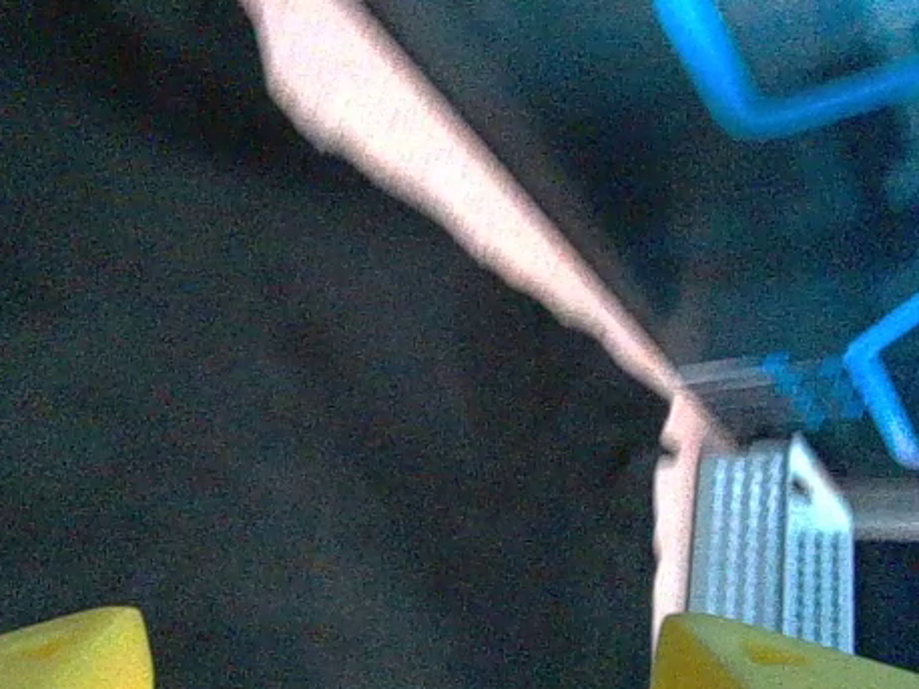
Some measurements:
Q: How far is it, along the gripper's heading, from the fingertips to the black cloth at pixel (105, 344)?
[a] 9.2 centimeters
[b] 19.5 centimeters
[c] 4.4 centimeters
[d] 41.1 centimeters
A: [b] 19.5 centimeters
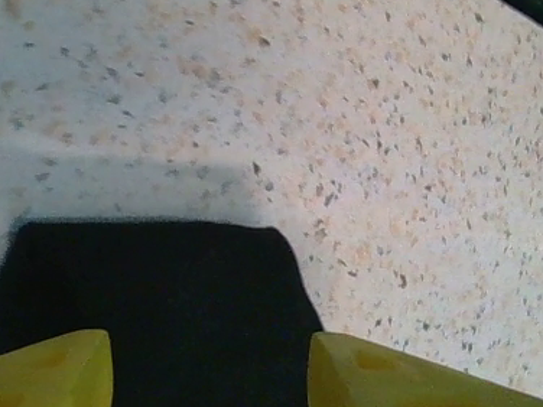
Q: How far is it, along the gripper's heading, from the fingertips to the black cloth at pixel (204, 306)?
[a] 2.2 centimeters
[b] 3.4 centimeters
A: [a] 2.2 centimeters
